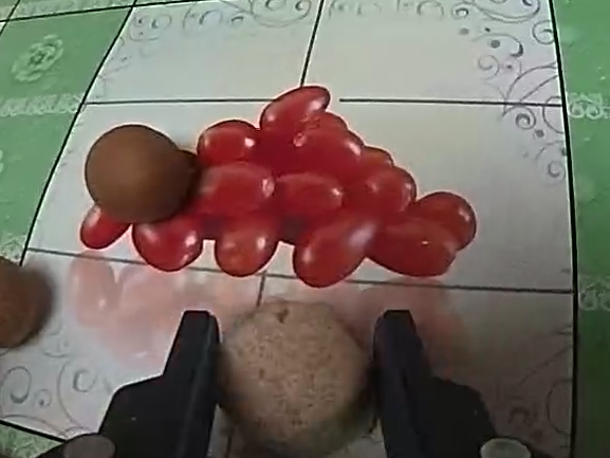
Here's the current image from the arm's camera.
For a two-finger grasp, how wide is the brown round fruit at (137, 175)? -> Something like 0.026 meters.
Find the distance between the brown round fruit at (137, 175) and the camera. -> It's about 0.146 meters away.
